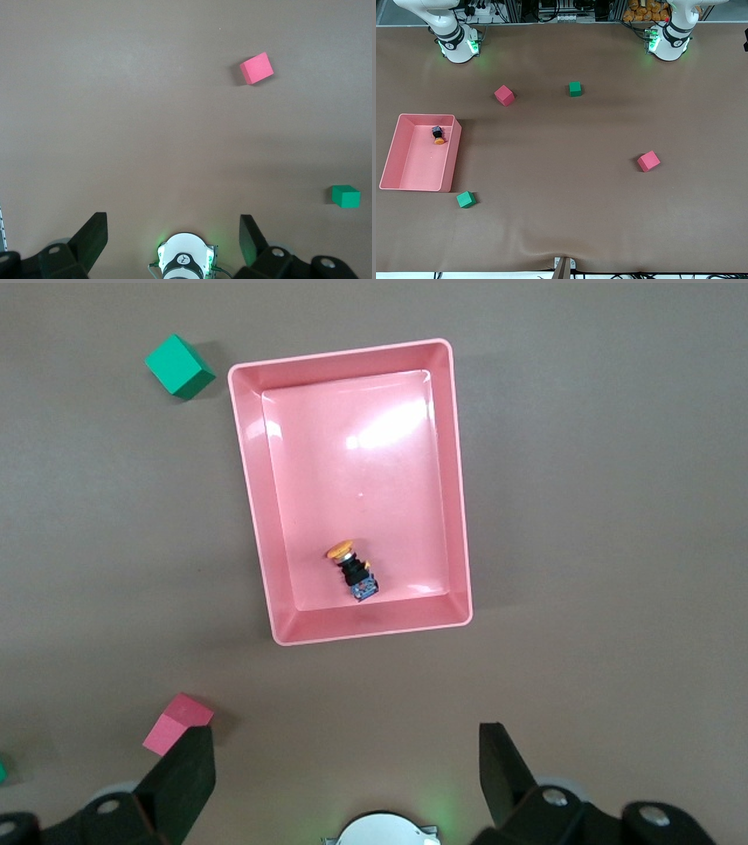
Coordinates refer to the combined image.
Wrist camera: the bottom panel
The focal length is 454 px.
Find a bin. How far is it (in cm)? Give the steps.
Pixel: (339, 357)
Opposite edges: (338, 353), (374, 635)
Size in the image = √((374 - 338)² + (635 - 353)²) = 284 px
True size ≈ 32.5 cm
Depth = focal length · true size / size in the image = 454 · 32.5 / 284 = 52.0 cm
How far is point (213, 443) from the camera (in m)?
0.59
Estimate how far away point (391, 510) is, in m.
0.61
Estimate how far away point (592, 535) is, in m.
0.62
